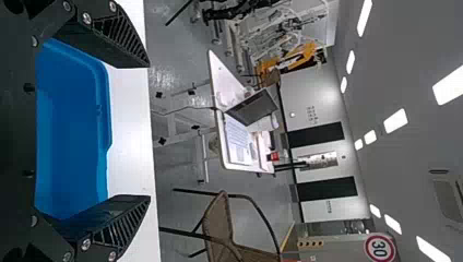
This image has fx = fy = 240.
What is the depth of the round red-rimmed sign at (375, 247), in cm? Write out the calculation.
Real size ~ 46.4 cm
Endpoints: (365, 247), (395, 247)
Size in the image = 395 - 365 = 30 px
Depth = focal length * real size / size in the image = 240 * 46.4 / 30 = 371.2 cm
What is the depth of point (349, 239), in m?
6.799
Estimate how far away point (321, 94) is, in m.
8.362
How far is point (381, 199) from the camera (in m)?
6.628
